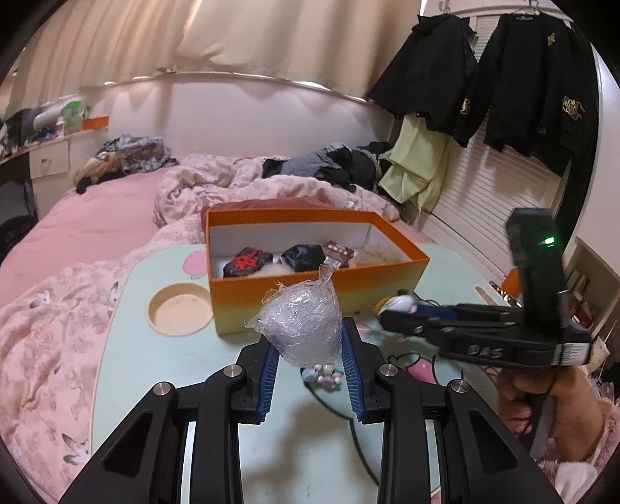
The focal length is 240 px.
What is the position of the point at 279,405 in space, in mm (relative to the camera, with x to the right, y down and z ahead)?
(-24, 110, 160)

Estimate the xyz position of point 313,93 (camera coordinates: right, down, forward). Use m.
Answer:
(0.021, -1.001, 1.145)

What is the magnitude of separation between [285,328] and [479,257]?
1041 mm

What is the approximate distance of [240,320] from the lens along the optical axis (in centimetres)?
19.9

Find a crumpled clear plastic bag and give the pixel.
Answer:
(300, 321)

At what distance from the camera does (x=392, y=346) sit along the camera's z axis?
0.747ft

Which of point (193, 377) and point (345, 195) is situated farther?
point (345, 195)

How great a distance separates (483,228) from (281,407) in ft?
3.392

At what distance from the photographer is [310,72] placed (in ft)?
3.362

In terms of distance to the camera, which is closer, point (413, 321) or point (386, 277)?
point (413, 321)

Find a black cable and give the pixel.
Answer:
(350, 420)

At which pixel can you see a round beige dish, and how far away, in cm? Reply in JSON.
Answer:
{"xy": [179, 308], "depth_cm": 22.8}

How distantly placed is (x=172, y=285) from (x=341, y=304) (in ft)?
0.624

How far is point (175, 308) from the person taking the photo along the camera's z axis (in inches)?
8.90

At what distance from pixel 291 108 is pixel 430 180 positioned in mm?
868

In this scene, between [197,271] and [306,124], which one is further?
[306,124]

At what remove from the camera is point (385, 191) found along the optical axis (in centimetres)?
122.8

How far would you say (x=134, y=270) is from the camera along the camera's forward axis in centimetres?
24.6

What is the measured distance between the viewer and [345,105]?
4.016 ft

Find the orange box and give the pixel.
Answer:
(258, 300)

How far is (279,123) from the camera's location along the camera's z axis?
1213 millimetres
